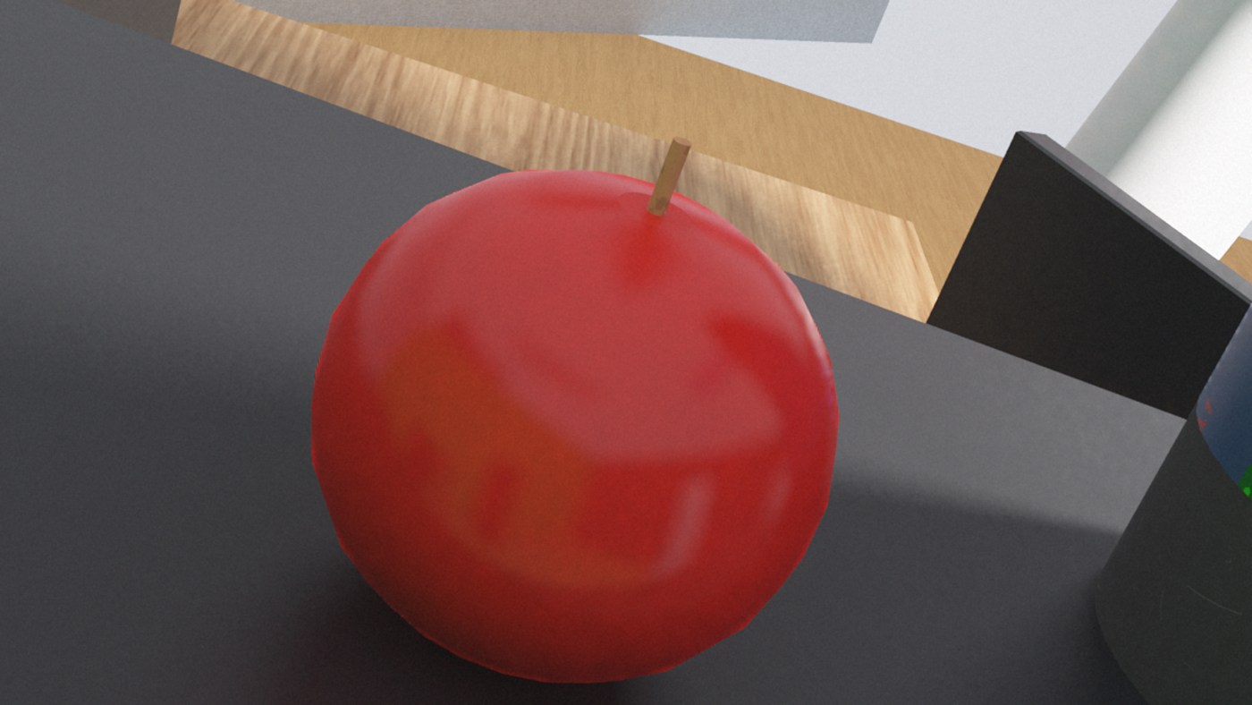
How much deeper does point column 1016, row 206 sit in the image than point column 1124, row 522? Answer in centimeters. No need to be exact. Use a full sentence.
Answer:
Compared with point column 1124, row 522, point column 1016, row 206 is farther from the lens by 23 cm.
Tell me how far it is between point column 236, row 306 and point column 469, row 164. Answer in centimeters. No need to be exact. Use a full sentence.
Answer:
Going straight from point column 236, row 306 to point column 469, row 164 covers 10 cm.
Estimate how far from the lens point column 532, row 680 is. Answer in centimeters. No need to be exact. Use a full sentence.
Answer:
In camera coordinates, point column 532, row 680 has a depth of 24 cm.
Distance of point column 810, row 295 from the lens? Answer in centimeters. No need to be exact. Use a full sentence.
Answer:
Point column 810, row 295 is at a depth of 40 cm.
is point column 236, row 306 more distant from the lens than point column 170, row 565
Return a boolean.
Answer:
True
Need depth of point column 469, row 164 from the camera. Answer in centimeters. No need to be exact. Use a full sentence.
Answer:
Measured from the camera, point column 469, row 164 is 40 cm away.
